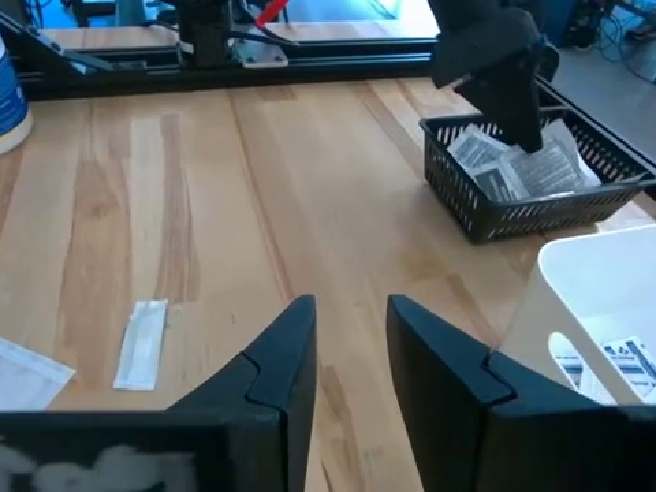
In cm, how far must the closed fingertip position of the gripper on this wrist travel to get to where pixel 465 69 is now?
18.4

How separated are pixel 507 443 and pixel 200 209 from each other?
315 millimetres

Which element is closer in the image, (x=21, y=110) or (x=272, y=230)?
(x=272, y=230)

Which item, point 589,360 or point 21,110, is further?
point 21,110

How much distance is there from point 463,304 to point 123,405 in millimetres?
215

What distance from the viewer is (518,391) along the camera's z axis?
62 mm

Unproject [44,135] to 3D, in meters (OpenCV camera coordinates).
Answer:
(-0.255, -0.099, 0.392)

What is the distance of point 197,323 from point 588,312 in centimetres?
24.9

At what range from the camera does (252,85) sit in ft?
1.609

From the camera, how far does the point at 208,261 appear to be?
305mm

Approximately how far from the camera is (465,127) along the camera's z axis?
1.233ft

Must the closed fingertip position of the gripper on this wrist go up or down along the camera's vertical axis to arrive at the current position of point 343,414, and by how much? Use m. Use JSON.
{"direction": "down", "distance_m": 0.072}

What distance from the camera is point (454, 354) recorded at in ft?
0.243

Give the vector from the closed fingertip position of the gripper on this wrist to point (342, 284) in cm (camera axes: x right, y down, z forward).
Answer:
(0.1, 0.8, 19.3)

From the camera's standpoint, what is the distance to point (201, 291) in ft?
0.941

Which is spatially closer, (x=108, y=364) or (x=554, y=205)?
(x=108, y=364)

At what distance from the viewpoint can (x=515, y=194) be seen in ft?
1.083

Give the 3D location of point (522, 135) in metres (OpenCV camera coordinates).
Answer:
(0.138, -0.078, 0.316)

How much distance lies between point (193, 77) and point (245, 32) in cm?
7.7

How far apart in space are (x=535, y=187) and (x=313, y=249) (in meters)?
0.175

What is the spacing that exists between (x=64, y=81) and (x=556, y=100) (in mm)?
513

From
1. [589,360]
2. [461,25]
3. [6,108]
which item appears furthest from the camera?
[6,108]

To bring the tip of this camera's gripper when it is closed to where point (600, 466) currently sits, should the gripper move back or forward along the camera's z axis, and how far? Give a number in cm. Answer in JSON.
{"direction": "back", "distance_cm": 7.0}

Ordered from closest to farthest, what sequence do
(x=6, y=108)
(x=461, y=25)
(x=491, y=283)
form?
(x=461, y=25) < (x=491, y=283) < (x=6, y=108)

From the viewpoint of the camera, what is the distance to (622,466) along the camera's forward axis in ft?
0.123

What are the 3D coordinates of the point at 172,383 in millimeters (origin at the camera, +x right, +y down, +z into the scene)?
(-85, 75, 241)

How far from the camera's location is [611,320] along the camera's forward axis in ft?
0.962
